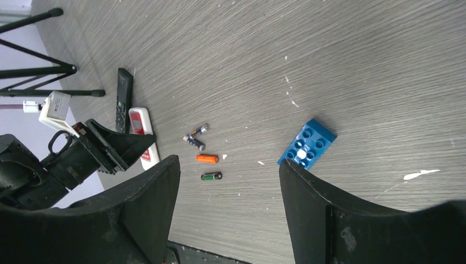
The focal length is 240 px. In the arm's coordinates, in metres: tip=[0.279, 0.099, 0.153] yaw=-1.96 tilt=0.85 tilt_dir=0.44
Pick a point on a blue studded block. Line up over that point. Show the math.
Blue studded block: pixel (314, 138)
Going straight down, the gripper lands at: (317, 113)
Gap right in the image: about 0.007 m
Gap up in the image: about -0.021 m
Image right, in the arm's axes = (cos(yaw), sin(yaw)) = (cos(-1.96), sin(-1.96)) = (-0.379, -0.925)
Image up, in the arm's axes = (-sin(yaw), cos(yaw)) = (0.925, -0.379)
Move = gap right * image right + gap up * image up = 0.007 * (-0.379, -0.925) + (-0.021) * (0.925, -0.379) = (-0.022, 0.001) m
New position = tip + move = (0.279, 0.099) + (-0.022, 0.001) = (0.257, 0.100) m
Length of the move = sqrt((-0.022)^2 + 0.001^2) = 0.022 m
Lined up already (within 0.02 m)? 0.022 >= 0.02, so no
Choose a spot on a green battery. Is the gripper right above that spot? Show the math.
Green battery: pixel (211, 176)
Going straight down, the gripper lands at: (317, 113)
Gap right in the image: about -0.154 m
Gap up in the image: about -0.129 m
Image right, in the arm's axes = (cos(yaw), sin(yaw)) = (cos(-1.96), sin(-1.96)) = (-0.379, -0.925)
Image up, in the arm's axes = (-sin(yaw), cos(yaw)) = (0.925, -0.379)
Move = gap right * image right + gap up * image up = -0.154 * (-0.379, -0.925) + (-0.129) * (0.925, -0.379) = (-0.061, 0.191) m
New position = tip + move = (0.279, 0.099) + (-0.061, 0.191) = (0.218, 0.290) m
Length of the move = sqrt((-0.061)^2 + 0.191^2) = 0.201 m
Lined up (within 0.02 m)? 0.201 >= 0.02, so no
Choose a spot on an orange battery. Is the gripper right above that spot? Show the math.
Orange battery: pixel (211, 159)
Going straight down, the gripper lands at: (317, 113)
Gap right in the image: about -0.152 m
Gap up in the image: about -0.098 m
Image right, in the arm's axes = (cos(yaw), sin(yaw)) = (cos(-1.96), sin(-1.96)) = (-0.379, -0.925)
Image up, in the arm's axes = (-sin(yaw), cos(yaw)) = (0.925, -0.379)
Move = gap right * image right + gap up * image up = -0.152 * (-0.379, -0.925) + (-0.098) * (0.925, -0.379) = (-0.033, 0.178) m
New position = tip + move = (0.279, 0.099) + (-0.033, 0.178) = (0.246, 0.277) m
Length of the move = sqrt((-0.033)^2 + 0.178^2) = 0.181 m
Lined up (within 0.02 m)? 0.181 >= 0.02, so no
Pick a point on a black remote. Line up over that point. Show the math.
Black remote: pixel (125, 77)
Going straight down, the gripper lands at: (317, 113)
Gap right in the image: about -0.359 m
Gap up in the image: about 0.012 m
Image right, in the arm's axes = (cos(yaw), sin(yaw)) = (cos(-1.96), sin(-1.96)) = (-0.379, -0.925)
Image up, in the arm's axes = (-sin(yaw), cos(yaw)) = (0.925, -0.379)
Move = gap right * image right + gap up * image up = -0.359 * (-0.379, -0.925) + 0.012 * (0.925, -0.379) = (0.147, 0.328) m
New position = tip + move = (0.279, 0.099) + (0.147, 0.328) = (0.426, 0.427) m
Length of the move = sqrt(0.147^2 + 0.328^2) = 0.359 m
Lined up already (within 0.02 m)? 0.359 >= 0.02, so no
